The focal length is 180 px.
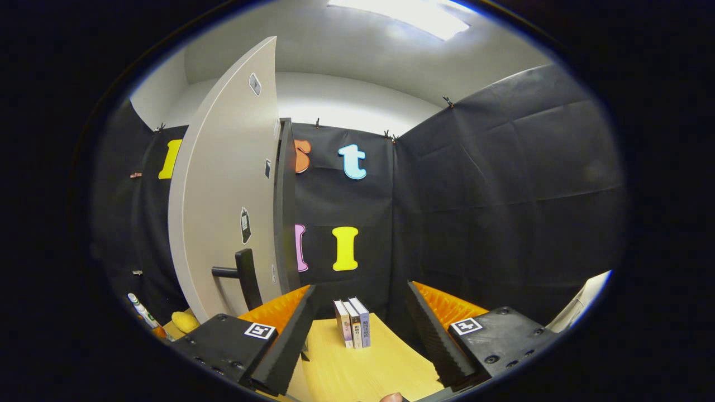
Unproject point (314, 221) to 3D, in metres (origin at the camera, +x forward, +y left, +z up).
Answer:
(1.016, 0.254, -0.110)

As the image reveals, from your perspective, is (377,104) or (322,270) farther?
(377,104)

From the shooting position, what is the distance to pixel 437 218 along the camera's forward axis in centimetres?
82.8

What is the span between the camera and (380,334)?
61.8 cm

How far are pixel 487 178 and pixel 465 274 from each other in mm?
461

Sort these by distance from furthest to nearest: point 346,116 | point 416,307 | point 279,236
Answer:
point 346,116
point 279,236
point 416,307

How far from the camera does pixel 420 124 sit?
0.944 metres

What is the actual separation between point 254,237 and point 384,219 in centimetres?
98.6

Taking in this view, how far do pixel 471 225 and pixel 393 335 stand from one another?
2.149 ft

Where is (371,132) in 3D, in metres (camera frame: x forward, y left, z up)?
(1.262, -0.104, 0.633)

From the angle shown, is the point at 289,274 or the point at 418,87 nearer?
the point at 289,274

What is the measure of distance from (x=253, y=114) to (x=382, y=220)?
1.055m

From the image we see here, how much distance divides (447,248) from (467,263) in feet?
0.455

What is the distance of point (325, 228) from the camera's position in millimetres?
1036

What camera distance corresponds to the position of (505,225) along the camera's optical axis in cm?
47.6

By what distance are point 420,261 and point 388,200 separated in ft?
1.678

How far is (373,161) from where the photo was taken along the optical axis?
1.210m

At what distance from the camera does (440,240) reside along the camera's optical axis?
31.01 inches

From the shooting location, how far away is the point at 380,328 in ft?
2.221

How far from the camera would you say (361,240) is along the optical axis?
3.621 feet

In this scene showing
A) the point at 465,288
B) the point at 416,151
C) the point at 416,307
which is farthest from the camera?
the point at 416,151

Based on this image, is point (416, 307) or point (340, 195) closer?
point (416, 307)

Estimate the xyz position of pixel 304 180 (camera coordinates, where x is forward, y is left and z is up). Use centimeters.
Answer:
(101.8, 32.2, 17.1)
